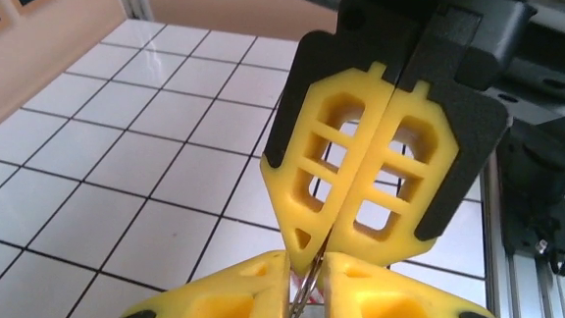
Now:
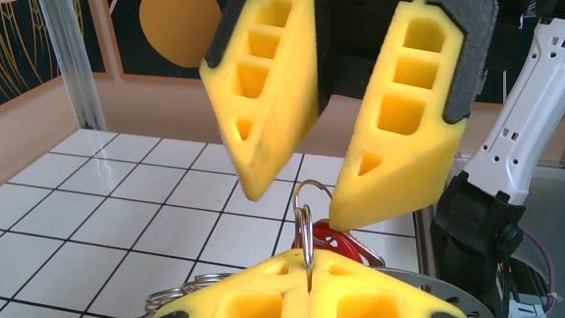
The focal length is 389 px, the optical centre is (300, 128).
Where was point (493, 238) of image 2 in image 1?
out of view
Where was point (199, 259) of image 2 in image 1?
[254, 155]
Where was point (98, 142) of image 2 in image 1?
[146, 34]
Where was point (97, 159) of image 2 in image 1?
[147, 51]
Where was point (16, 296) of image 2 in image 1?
[86, 179]
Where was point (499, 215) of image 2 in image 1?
out of view
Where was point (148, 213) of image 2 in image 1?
[201, 107]
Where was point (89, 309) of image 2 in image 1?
[153, 195]
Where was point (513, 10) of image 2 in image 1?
moved
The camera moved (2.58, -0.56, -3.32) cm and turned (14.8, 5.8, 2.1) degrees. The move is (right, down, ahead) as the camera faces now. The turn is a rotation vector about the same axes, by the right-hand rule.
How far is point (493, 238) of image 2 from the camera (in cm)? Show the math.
Match in image 1: out of view, so can't triangulate
Depth ≈ 41.6 cm
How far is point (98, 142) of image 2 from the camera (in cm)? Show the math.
Match in image 1: (146, 34)
Lens distortion: small
Corrected for the turn = (146, 34) rotated by (-14.8, -5.8, -2.1) degrees = (102, 141)
Disparity in x = 102 - 98 = 4 px, too small to triangulate
Depth ≈ 79.3 cm
